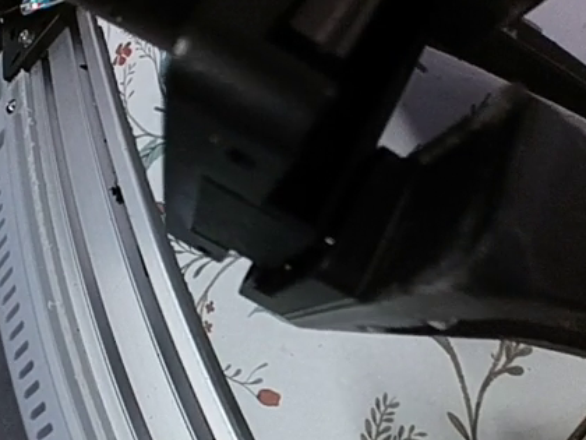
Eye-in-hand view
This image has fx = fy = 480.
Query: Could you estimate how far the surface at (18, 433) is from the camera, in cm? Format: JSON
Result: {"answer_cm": 20.4}
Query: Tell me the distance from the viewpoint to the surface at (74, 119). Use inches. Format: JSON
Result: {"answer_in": 9.1}
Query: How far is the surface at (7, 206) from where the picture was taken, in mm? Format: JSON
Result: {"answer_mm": 245}
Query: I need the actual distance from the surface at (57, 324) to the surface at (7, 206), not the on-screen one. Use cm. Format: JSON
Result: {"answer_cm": 9.2}
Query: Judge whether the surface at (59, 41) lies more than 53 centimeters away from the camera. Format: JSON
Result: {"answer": false}
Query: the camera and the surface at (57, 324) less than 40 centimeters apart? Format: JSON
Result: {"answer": true}
